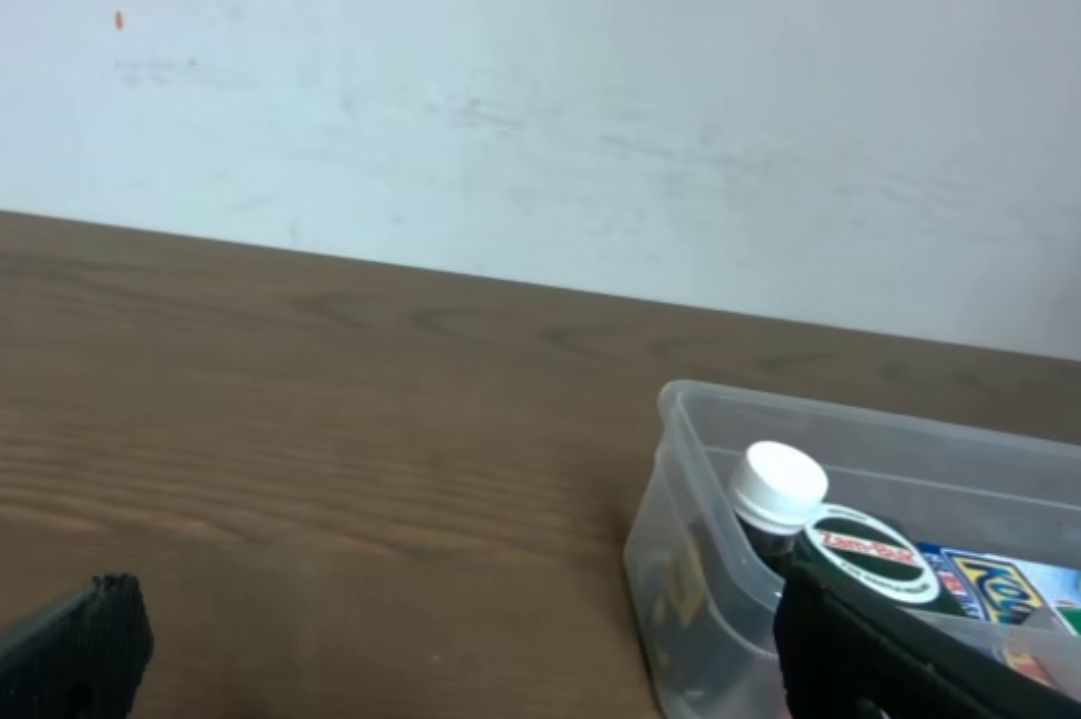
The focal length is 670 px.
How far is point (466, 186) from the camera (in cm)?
58.3
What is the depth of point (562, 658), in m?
0.290
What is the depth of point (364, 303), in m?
0.540
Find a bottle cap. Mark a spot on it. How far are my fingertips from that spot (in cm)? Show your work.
Where the fingertips would meet: pixel (439, 604), depth ~ 9.5 cm
Bottle cap: pixel (781, 485), depth ~ 23.1 cm
Ahead = object depth - fingertip depth = 23.1 - 9.5 = 13.6 cm
Right of the fingertips ~ 11.9 cm
Down from the fingertips ~ 0.7 cm
Distance = sqrt(ahead**2 + right**2 + down**2) = sqrt(13.6**2 + 11.9**2 + 0.7**2) = 18.1 cm
